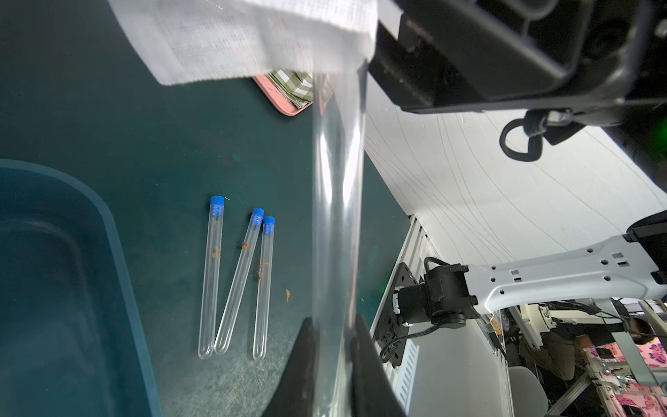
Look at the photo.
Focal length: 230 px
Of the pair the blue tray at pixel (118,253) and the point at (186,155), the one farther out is the point at (186,155).
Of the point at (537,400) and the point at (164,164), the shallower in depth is the point at (164,164).
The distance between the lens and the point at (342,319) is 8 cm.
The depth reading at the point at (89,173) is 21 cm.
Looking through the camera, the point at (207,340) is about 23 cm away.
